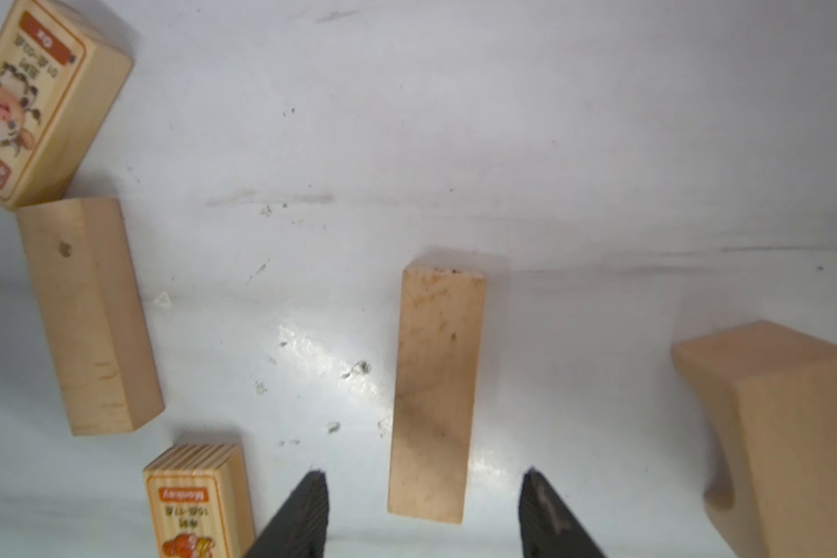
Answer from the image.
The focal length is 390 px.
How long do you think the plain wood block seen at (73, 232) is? roughly 7.4 cm
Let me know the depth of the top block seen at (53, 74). roughly 11.7 cm
